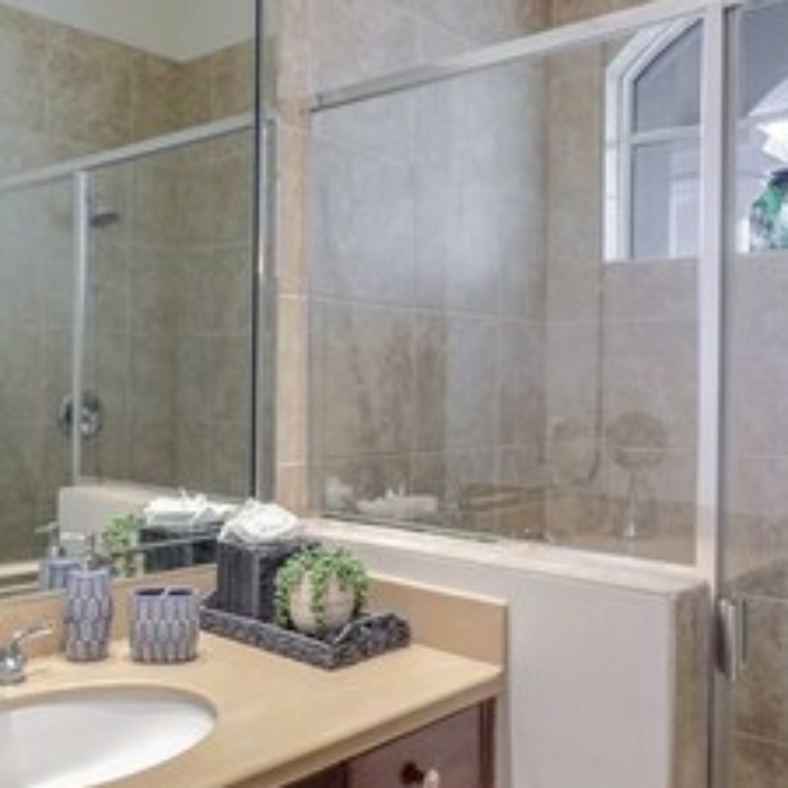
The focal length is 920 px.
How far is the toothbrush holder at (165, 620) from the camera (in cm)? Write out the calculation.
Edges: (165, 585), (165, 665)
True span ~ 11.9 cm
Span in the image = 665 - 585 = 80 px
Depth = focal length * true span / span in the image = 920 * 11.9 / 80 = 136.8 cm
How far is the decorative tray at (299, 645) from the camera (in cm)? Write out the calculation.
Edges: (200, 625), (412, 639)
True span ~ 32.9 cm
Span in the image = sqrt((412 - 200)**2 + (639 - 625)**2) = 212 px
Depth = focal length * true span / span in the image = 920 * 32.9 / 212 = 142.8 cm
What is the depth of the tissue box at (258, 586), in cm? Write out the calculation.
Edges: (217, 548), (301, 548)
True span ~ 14.0 cm
Span in the image = 301 - 217 = 84 px
Depth = focal length * true span / span in the image = 920 * 14.0 / 84 = 153.3 cm
